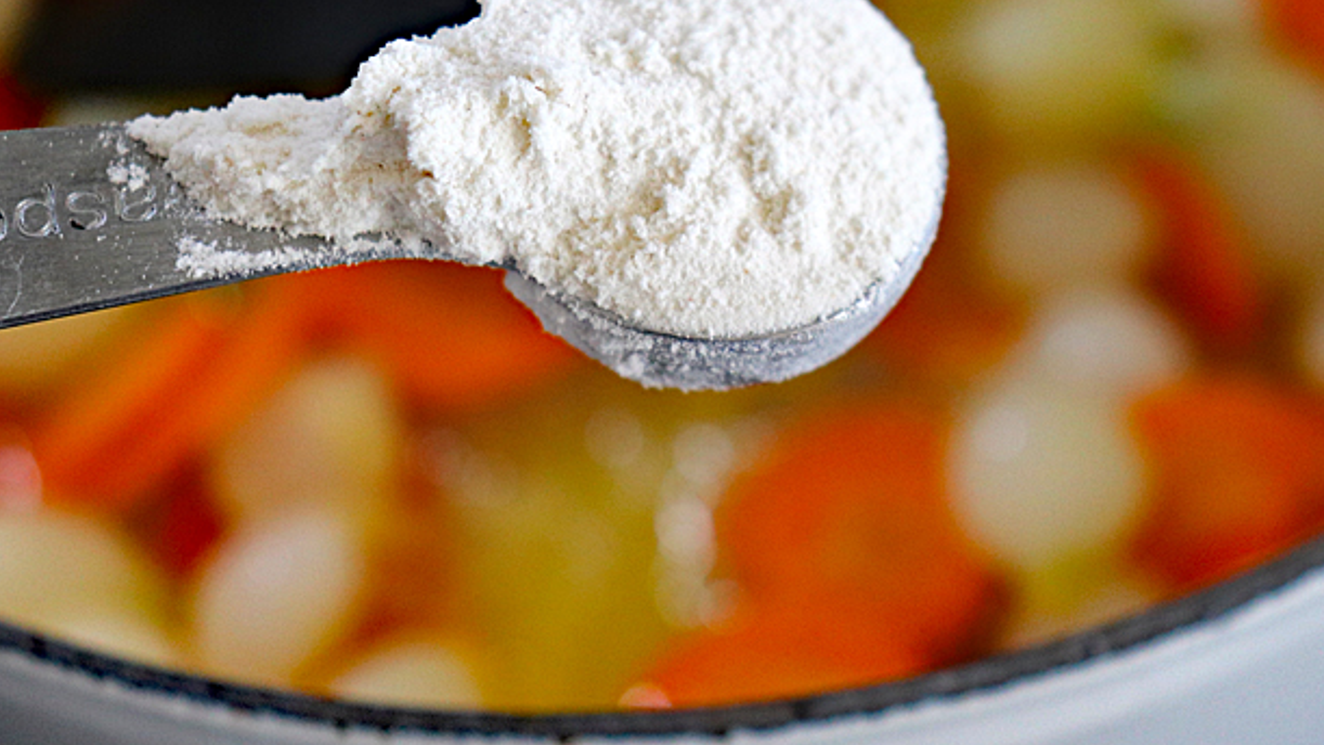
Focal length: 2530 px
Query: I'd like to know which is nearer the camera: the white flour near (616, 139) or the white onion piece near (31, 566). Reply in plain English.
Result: Of the white flour near (616, 139) and the white onion piece near (31, 566), nearest the camera position is the white flour.
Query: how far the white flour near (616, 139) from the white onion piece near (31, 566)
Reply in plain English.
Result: The vector from the white flour near (616, 139) to the white onion piece near (31, 566) has a length of 0.100 meters.
